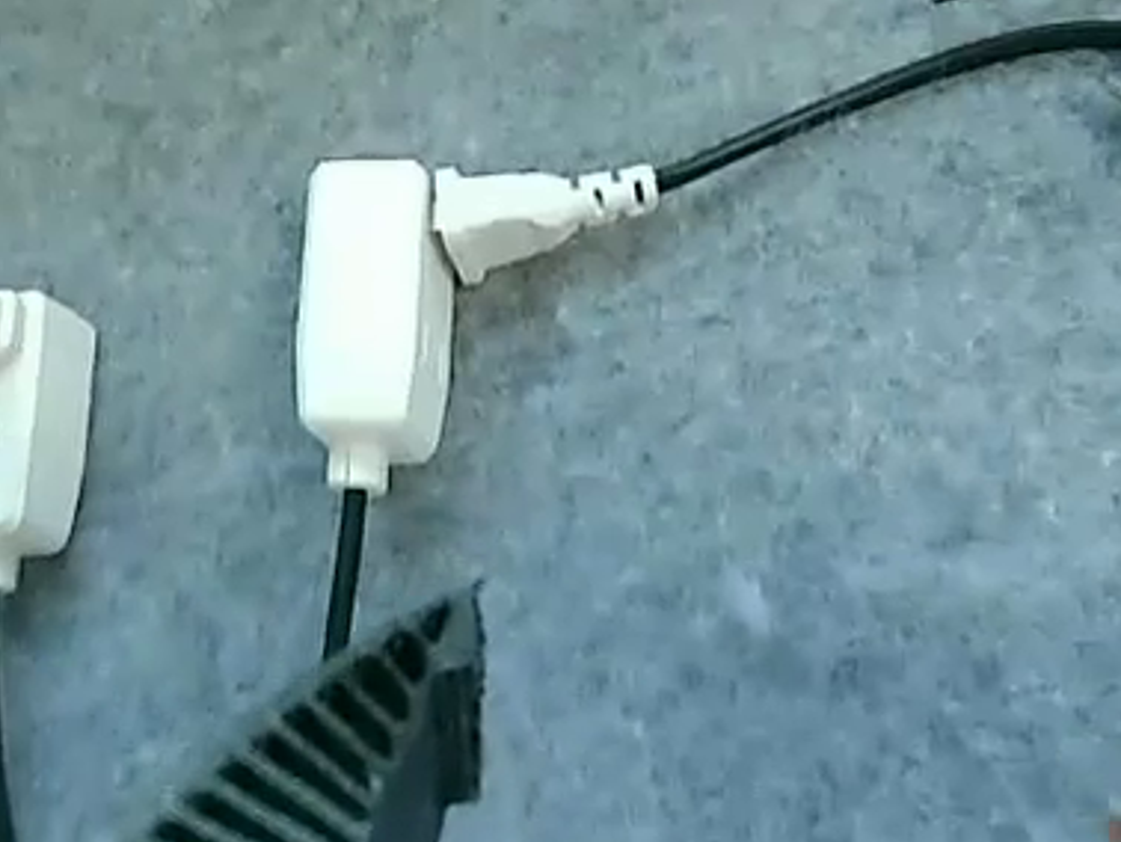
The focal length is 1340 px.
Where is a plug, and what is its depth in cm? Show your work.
Position in the image: (378, 286)
Opposite edges: (365, 490), (384, 161)
Span in pixels = sqrt((384 - 365)^2 + (490 - 161)^2) = 330 px
Physical span: about 5.2 cm
Depth = focal length * physical span / span in pixels = 1340 * 5.2 / 330 = 21.1 cm
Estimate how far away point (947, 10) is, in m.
0.21
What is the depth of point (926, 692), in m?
0.19
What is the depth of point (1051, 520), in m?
0.19
